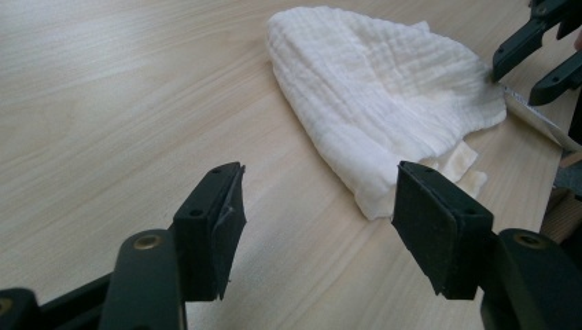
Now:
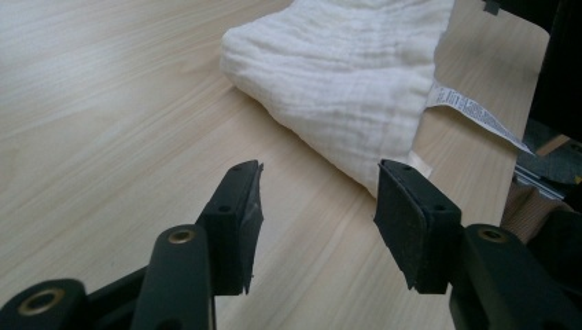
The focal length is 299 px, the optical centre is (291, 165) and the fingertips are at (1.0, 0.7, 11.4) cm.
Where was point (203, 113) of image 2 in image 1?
[239, 88]
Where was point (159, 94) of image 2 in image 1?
[204, 61]
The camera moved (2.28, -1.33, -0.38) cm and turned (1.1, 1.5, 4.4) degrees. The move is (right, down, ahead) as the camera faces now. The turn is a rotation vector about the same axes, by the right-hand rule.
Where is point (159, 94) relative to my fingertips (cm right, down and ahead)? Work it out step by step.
Match in image 1: (204, 61)
Lens distortion: small
Without the rotation = (204, 61) rotated by (-1.1, -1.5, -4.4) degrees = (188, 74)
Parallax in x = 188 - 159 = 29 px
Pixels from centre = 188 - 291 = -103 px
Depth = (focal length · move right - pixels from centre · move ahead) / parallax = (299 · 2.28 - (-103) · (-0.38)) / 29 = (681.72 - 39.14) / 29 = 642.58 / 29 = 22.2 cm
Right of the camera = (x - centre x) · depth / focal length = (159 - 291) · 22.2 / 299 = -9.8 cm
Down from the camera = (y - centre y) · depth / focal length = (94 - 165) · 22.2 / 299 = -5.3 cm
From the fingertips = (right, down, depth) - fingertips = (-9.8, -5.3, 22.2) - (1.0, 0.7, 11.4) = (-10.8, -6.0, 10.8) cm
Would closing now pinch that exact spot? no
